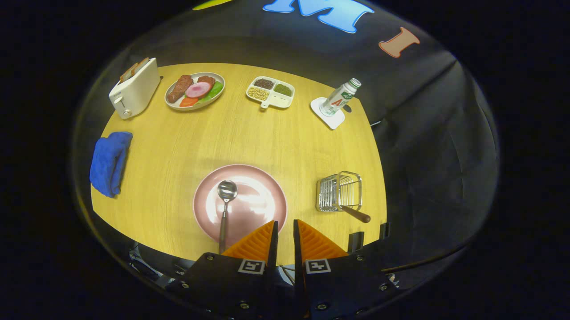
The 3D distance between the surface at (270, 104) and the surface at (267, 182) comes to 278 millimetres.
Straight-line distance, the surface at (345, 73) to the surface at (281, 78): 316 millimetres.
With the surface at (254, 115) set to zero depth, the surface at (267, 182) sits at -75 millimetres.
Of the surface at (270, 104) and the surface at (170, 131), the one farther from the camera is the surface at (270, 104).
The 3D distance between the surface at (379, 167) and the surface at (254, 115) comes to 554 millimetres.
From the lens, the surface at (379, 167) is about 545 millimetres away.
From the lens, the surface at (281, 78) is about 516 millimetres away.
